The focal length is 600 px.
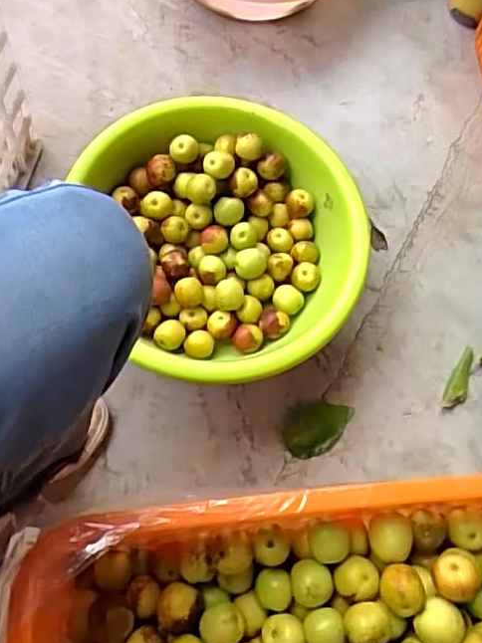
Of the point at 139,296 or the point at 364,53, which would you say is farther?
the point at 364,53

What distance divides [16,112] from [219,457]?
0.492 m

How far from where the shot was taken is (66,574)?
424mm

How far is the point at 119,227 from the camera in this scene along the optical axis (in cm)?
33.4

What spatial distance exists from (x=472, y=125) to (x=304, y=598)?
75.4 cm

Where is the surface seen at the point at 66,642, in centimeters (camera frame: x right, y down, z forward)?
(-14.6, 26.6, 51.8)

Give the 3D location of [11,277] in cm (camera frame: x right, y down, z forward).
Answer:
(-11.8, -2.3, 30.4)

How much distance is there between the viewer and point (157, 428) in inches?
28.82

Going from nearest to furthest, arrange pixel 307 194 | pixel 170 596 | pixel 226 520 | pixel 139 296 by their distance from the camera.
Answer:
pixel 139 296 < pixel 226 520 < pixel 170 596 < pixel 307 194

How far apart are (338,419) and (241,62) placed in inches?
21.69

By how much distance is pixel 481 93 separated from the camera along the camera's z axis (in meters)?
0.970

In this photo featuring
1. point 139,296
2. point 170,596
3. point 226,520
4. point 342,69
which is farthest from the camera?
point 342,69

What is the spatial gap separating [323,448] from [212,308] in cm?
21.7

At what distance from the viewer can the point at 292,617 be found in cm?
50.7

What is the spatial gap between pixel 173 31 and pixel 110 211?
2.320 ft

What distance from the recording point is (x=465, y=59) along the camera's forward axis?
98.3 centimetres

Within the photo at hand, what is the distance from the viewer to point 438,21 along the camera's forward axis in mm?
994

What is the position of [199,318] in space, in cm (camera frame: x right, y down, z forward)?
(-4.9, -0.5, 71.5)

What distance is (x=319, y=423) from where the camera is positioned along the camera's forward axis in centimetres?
75.2

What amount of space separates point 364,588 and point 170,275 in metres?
0.379

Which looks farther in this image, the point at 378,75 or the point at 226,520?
the point at 378,75

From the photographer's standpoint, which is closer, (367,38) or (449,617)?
(449,617)

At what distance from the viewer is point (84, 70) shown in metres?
0.870
